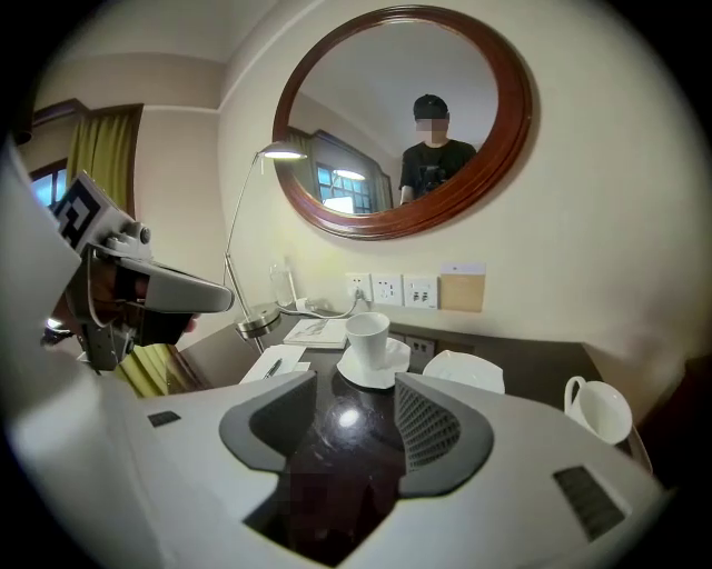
Q: How far does the spot at pixel (437,289) lie from the point of view of this shot? Tell me briefly.
A: Looks like 39.2 centimetres.
Q: Quick one: depth of the spot at pixel (398,346)? Tell me briefly.
A: 36.1 centimetres or so.
Q: Less than 49 centimetres from the camera: is that where the spot at pixel (313,362) is? Answer yes or no.
A: yes
Q: What's the z-distance of the spot at pixel (247,259) from the camera? Tell me briefly.
A: About 91.5 centimetres.
Q: Check whether the distance from the camera to the spot at pixel (443,356) is below 20 centimetres. Answer yes or no.
A: no
Q: Camera distance of the spot at pixel (294,356)? Tell me briefly.
A: The spot at pixel (294,356) sits about 38.9 centimetres away.
